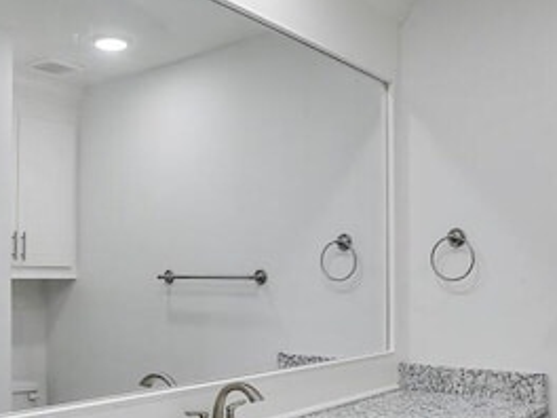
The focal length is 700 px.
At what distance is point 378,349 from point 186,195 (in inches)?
40.1

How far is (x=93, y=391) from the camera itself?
154cm

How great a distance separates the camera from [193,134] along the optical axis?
202cm

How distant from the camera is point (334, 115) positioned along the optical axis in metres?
2.49

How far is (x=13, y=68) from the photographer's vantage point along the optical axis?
4.96 feet

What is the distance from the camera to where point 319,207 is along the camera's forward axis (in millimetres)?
2402

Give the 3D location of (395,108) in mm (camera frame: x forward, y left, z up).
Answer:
(2763, -436, 369)

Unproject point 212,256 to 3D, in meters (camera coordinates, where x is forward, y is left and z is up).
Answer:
(2.02, 0.20, -0.14)

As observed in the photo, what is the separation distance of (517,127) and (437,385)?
3.11 feet

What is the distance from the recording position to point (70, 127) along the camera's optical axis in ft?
5.39

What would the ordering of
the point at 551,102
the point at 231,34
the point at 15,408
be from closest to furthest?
the point at 15,408, the point at 231,34, the point at 551,102

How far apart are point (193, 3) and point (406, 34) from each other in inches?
45.5

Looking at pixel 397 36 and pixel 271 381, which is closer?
pixel 271 381

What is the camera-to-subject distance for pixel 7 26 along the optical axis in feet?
4.91

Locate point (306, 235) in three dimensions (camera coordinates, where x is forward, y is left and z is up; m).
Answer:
(2.35, -0.09, -0.09)

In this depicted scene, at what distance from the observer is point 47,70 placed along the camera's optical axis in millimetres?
1589

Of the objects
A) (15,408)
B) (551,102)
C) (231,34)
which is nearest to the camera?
(15,408)

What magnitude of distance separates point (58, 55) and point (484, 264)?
1.62m

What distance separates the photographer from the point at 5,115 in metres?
1.48

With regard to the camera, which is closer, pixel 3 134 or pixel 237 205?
pixel 3 134

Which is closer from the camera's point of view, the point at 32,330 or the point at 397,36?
the point at 32,330

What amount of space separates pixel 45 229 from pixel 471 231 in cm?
157

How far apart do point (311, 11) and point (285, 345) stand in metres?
1.04
